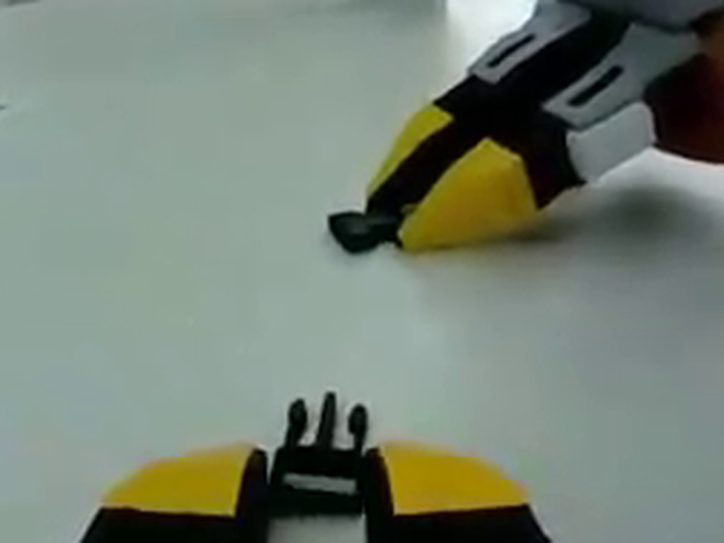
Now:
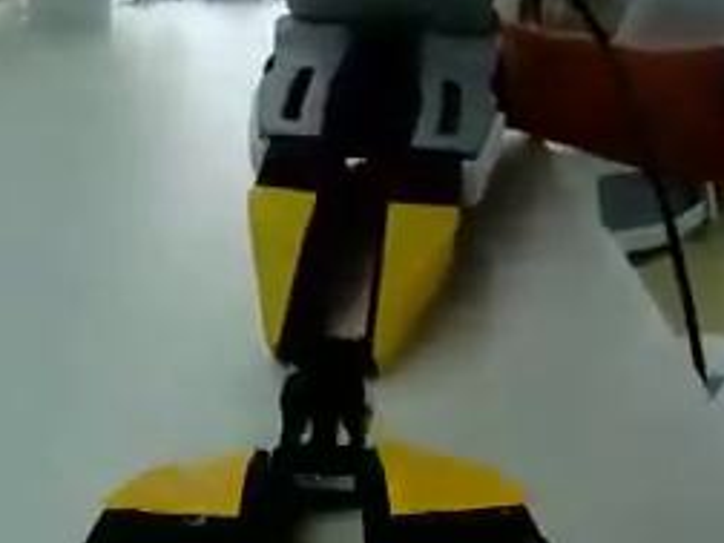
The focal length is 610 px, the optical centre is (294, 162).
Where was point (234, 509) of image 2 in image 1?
on the gripper
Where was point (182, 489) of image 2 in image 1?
on the gripper
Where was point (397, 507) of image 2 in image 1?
on the gripper
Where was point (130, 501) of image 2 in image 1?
on the gripper
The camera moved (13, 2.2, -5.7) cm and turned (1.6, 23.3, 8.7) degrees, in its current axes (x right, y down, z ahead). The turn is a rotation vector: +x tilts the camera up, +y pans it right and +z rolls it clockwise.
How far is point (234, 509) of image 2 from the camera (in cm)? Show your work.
In image 1: it moves with the camera, so can't triangulate
Depth by eye ≈ 8.2 cm
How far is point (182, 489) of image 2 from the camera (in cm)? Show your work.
In image 1: it moves with the camera, so can't triangulate
Depth by eye ≈ 8.7 cm
